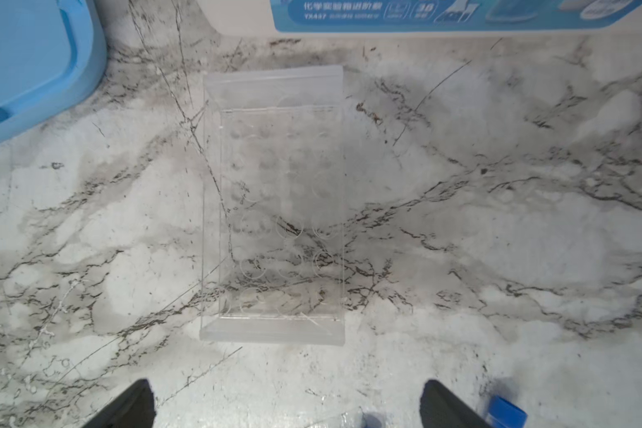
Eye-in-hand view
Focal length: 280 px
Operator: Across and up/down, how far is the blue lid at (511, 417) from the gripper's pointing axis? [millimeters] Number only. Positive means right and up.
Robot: [122, -61]
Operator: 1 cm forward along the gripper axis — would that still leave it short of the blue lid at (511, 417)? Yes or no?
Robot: yes
